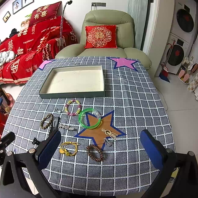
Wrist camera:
What's the spatial distance between the shallow tray near column 72, row 95 and the checked table near column 133, row 94? [centimeters] Digits only.
26.2
In this photo, does the checked table near column 133, row 94 lie less than 20 cm from the point the shot was taken from?
No.
So how far away from us is the shallow tray near column 72, row 95 in this picture? [centimeters] Digits only.
36.9
Which object has the greater depth, the surface at column 118, row 97 or the surface at column 97, row 163?
surface at column 118, row 97
farther from camera: the surface at column 47, row 87 or the surface at column 168, row 120?
surface at column 47, row 87
Quick sanity check: the surface at column 37, row 107 more than 20 cm out from the camera?
Yes.
What's the spatial distance between the surface at column 37, row 107 and the surface at column 118, row 97? [centimeters] Digits only.
35.8
Which object, the surface at column 161, row 54 or the surface at column 173, row 55, has more distance to the camera?
surface at column 173, row 55
